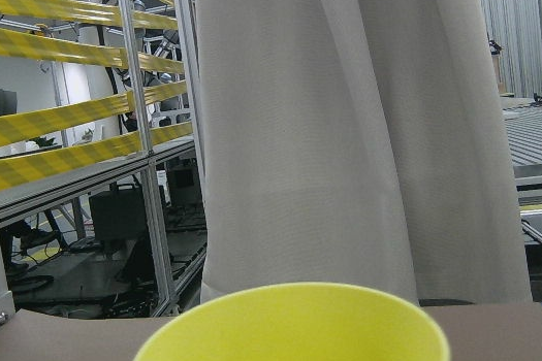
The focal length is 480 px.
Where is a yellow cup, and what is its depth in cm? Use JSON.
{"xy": [237, 337], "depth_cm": 17.2}
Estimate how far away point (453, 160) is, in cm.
81.1
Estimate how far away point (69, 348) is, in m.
0.33
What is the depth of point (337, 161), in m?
0.85
